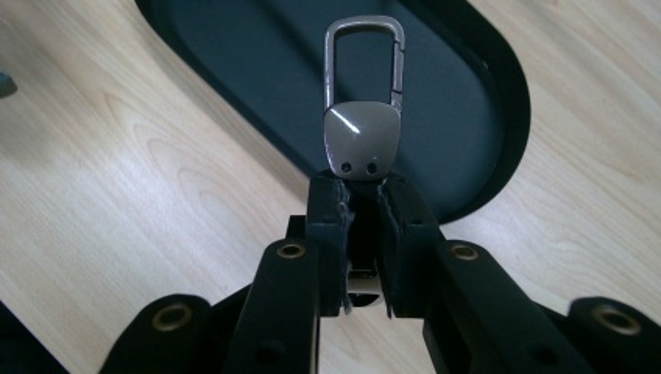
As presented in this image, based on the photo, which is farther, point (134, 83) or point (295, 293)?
point (134, 83)

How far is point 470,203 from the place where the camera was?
233 millimetres

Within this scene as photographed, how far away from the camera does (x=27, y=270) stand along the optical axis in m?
0.222

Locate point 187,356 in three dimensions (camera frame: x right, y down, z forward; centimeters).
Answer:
(-2.1, 2.5, 5.0)

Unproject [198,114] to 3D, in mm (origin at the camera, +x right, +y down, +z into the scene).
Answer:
(-92, -50, 236)

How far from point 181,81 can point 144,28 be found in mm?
48

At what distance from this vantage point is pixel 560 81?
0.819 ft

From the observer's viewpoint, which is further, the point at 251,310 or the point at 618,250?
the point at 618,250

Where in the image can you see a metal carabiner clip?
[364, 100]

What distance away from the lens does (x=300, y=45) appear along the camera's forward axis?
0.795 ft

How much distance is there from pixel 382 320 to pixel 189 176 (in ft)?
0.536

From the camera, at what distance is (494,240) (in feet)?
0.770

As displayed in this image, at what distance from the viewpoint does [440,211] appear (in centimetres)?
23.4

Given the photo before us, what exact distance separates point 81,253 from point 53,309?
0.128ft

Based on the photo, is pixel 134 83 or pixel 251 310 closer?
pixel 251 310

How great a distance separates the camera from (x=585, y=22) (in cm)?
25.5

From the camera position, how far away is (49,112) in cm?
23.2

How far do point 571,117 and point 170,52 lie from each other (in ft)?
0.964
